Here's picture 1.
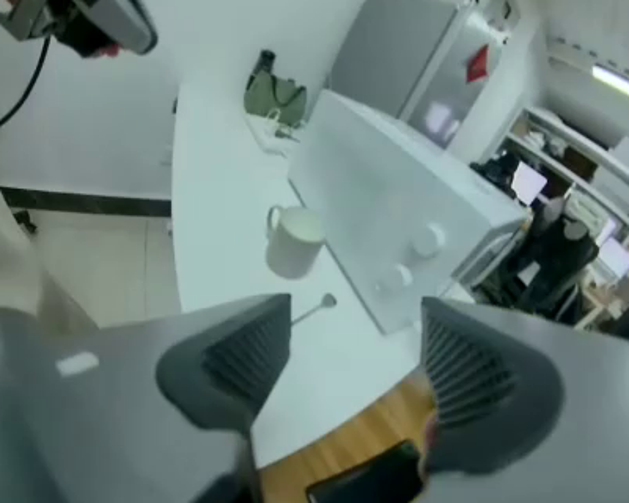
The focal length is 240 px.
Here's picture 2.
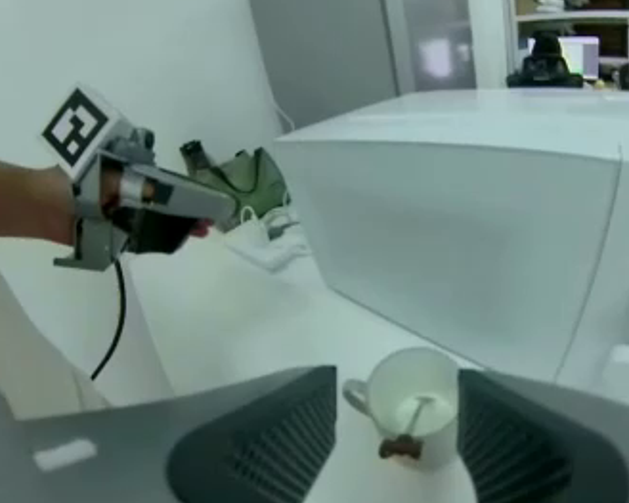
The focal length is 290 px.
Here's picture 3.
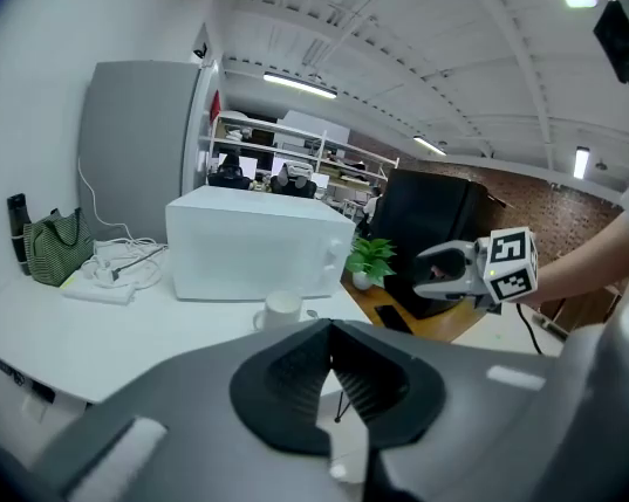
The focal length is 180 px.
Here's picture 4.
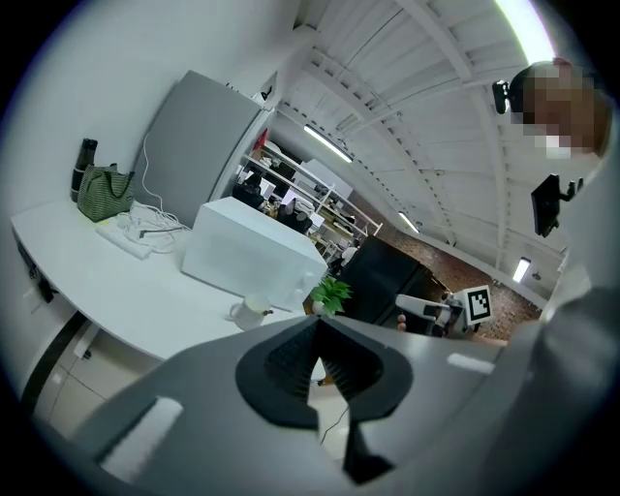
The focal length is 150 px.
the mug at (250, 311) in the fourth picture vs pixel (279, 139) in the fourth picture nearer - The mug at (250, 311) in the fourth picture.
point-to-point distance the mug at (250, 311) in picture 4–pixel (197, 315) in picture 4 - 153 mm.
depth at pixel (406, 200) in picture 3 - 590 mm.
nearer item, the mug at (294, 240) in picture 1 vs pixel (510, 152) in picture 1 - The mug at (294, 240) in picture 1.
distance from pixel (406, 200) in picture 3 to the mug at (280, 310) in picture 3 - 566 mm.
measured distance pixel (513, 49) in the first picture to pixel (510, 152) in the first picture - 908 mm.
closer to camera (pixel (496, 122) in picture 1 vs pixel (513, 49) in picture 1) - Pixel (513, 49) in picture 1.
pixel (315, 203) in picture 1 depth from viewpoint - 506 mm.
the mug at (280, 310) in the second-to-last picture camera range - 354 mm.
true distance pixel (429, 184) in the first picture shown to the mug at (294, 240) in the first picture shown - 204 mm.
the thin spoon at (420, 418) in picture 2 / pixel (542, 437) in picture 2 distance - 160 mm.
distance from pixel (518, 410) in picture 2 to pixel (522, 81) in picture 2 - 2026 mm.
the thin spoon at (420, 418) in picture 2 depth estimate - 190 mm.
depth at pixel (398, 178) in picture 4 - 2947 mm.
